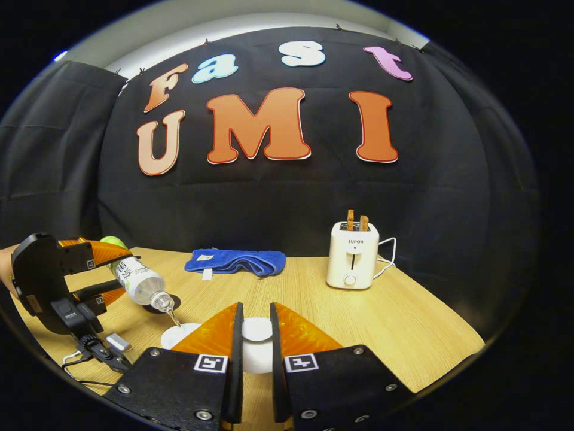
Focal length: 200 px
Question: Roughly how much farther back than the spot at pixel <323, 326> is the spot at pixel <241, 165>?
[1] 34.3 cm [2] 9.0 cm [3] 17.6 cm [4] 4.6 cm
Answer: [1] 34.3 cm

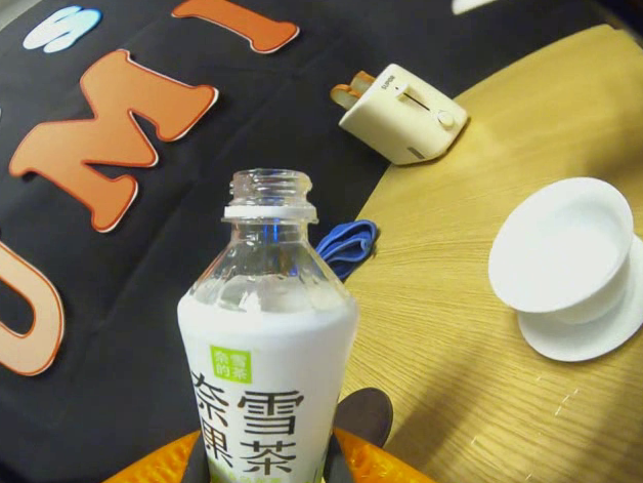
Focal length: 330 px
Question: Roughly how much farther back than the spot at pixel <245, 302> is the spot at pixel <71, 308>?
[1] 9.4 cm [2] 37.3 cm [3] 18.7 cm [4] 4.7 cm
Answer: [2] 37.3 cm

